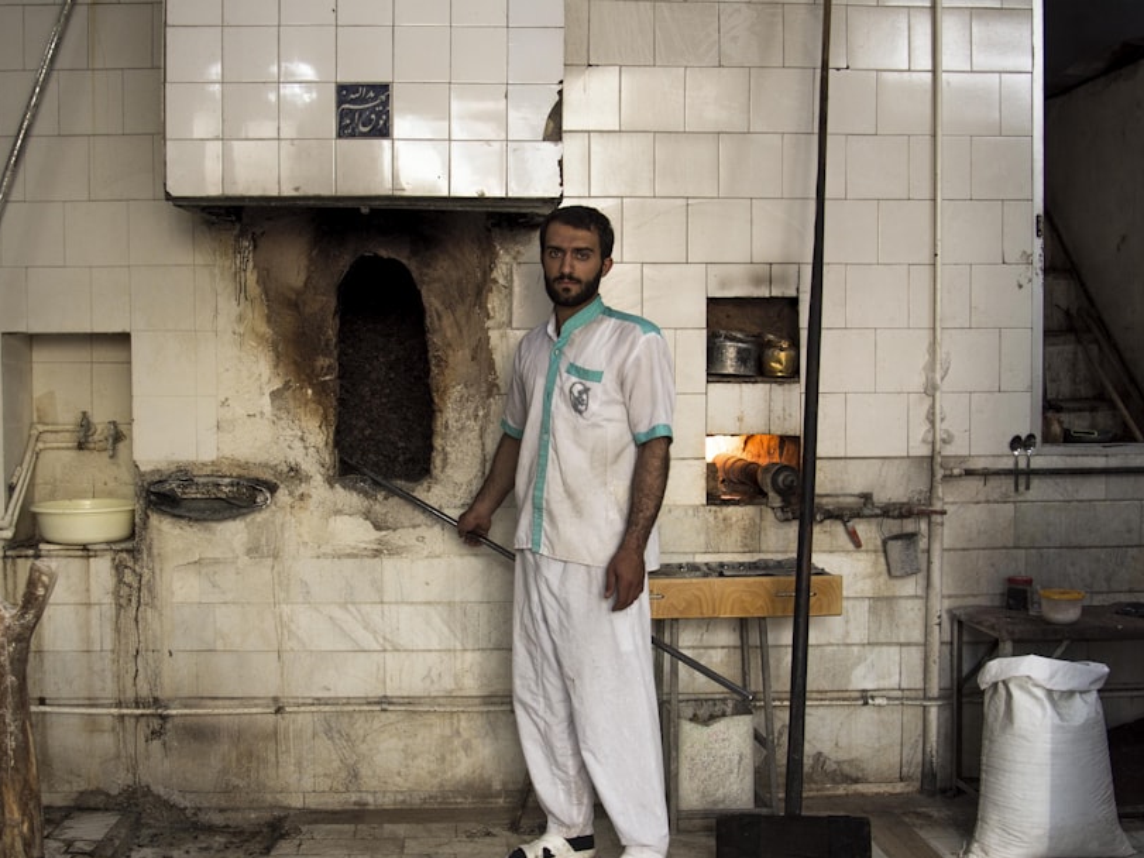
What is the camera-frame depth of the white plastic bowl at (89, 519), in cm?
382.4
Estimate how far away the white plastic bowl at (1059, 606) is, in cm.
358.2
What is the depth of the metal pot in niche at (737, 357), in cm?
387.1
